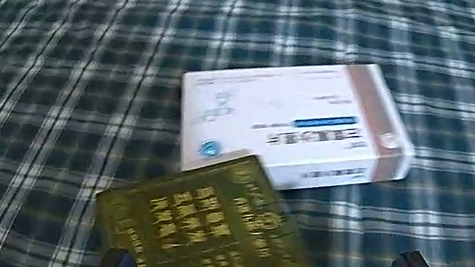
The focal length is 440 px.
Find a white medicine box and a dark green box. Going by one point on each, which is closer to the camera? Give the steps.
White medicine box: at (295, 121), depth ≈ 19.7 cm
Dark green box: at (212, 256), depth ≈ 13.8 cm
Compare the depths: 13.8 < 19.7
Closer to the camera: dark green box
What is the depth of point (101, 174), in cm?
19.8
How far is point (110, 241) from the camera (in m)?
0.14
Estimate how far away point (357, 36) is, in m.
0.28
